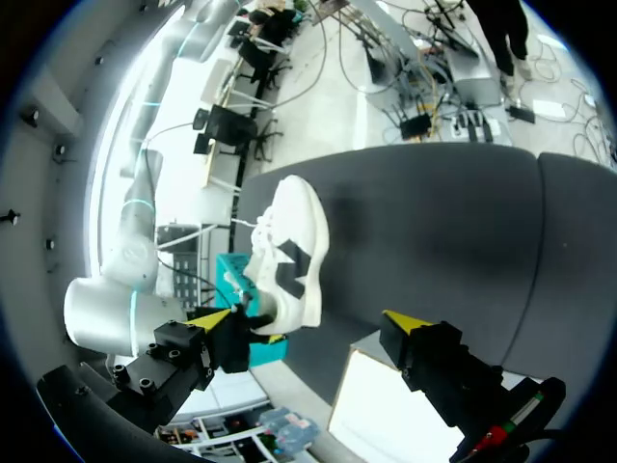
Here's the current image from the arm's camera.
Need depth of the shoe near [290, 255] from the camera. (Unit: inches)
Approx. 12.7 in.
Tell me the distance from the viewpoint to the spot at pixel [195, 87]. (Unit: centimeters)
Approx. 234.8 cm.
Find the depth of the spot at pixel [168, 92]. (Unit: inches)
Approx. 81.6 in.
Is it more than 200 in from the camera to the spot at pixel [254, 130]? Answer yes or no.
No.
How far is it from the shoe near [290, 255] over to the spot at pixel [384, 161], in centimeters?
Approx. 27.1 cm.
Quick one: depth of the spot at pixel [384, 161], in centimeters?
Approx. 38.6 cm.
